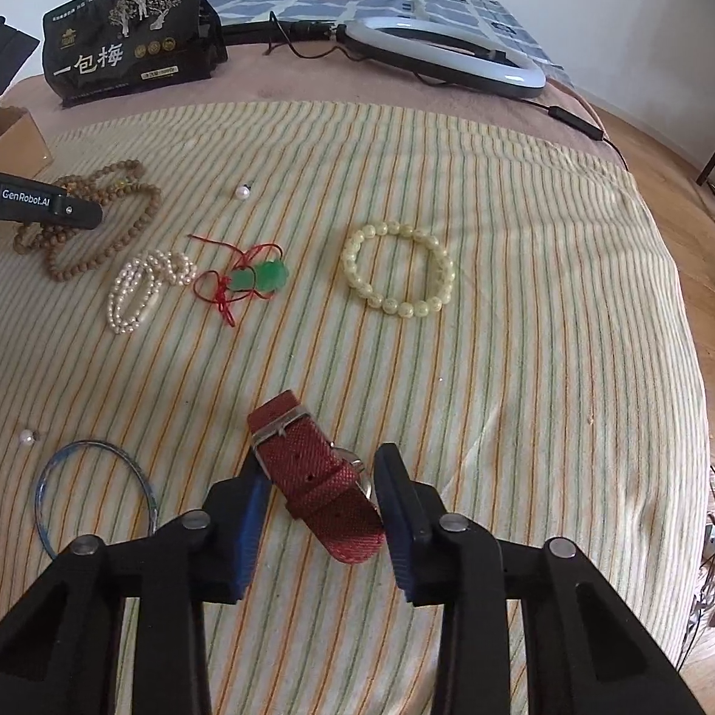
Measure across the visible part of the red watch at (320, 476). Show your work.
Actual span ≈ 2.0 cm
Edges: (286, 505), (343, 458)
Apparent span = √((343 - 286)² + (505 - 458)²) = 74 px
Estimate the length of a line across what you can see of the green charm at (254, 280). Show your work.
Actual span ≈ 3.1 cm
Edges: (228, 288), (287, 271)
Apparent span = √((287 - 228)² + (288 - 271)²) = 61 px
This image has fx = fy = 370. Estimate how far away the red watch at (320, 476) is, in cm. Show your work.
Distance from the camera = focal length · actual span / apparent span = 370 · 2.0 / 74 = 10.0 cm
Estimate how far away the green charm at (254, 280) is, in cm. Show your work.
Distance from the camera = focal length · actual span / apparent span = 370 · 3.1 / 61 = 18.8 cm
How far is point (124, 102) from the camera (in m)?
0.308
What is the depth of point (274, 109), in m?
0.263
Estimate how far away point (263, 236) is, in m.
0.199
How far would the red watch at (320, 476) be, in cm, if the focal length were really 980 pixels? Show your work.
Distance from the camera = focal length · actual span / apparent span = 980 · 2.0 / 74 = 26.5 cm
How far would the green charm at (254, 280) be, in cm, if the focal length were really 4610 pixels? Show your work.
Distance from the camera = focal length · actual span / apparent span = 4610 · 3.1 / 61 = 234.3 cm
